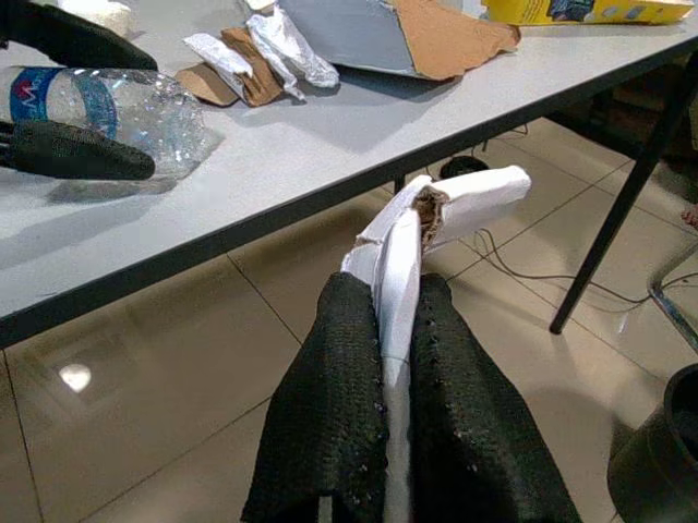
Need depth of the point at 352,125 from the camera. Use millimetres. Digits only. 285
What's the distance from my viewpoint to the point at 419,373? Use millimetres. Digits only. 65
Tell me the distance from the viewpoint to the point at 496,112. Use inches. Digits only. 11.7
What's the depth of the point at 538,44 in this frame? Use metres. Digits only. 0.380
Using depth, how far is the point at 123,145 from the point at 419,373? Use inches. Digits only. 7.7
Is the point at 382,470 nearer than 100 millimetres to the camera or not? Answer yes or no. yes
